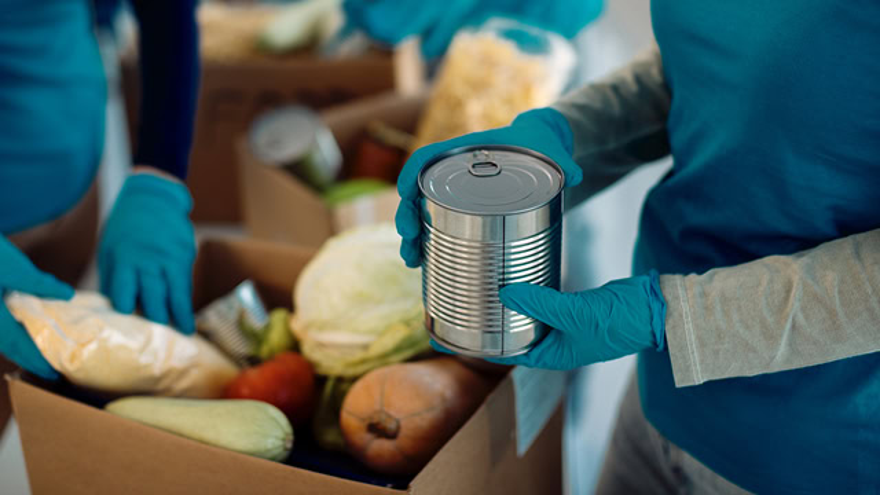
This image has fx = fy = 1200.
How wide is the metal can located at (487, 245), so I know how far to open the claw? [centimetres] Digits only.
8.9
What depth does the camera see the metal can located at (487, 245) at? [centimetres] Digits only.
76.5
